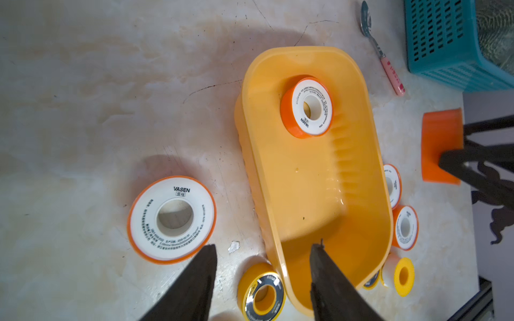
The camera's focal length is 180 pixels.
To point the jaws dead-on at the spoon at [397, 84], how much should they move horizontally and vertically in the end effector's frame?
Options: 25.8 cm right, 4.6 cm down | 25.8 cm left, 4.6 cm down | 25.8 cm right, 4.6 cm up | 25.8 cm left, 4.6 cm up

25.8 cm right, 4.6 cm up

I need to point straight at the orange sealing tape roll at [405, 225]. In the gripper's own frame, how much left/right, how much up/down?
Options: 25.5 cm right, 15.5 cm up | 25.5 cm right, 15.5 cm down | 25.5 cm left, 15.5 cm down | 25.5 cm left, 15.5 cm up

25.5 cm right, 15.5 cm down

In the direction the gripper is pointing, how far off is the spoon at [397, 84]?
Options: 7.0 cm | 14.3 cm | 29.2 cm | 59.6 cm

29.2 cm

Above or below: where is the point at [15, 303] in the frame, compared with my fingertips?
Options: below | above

below

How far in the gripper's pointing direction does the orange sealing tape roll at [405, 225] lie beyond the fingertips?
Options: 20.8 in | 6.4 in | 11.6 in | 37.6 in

6.4 in

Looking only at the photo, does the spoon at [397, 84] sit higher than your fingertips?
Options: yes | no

yes

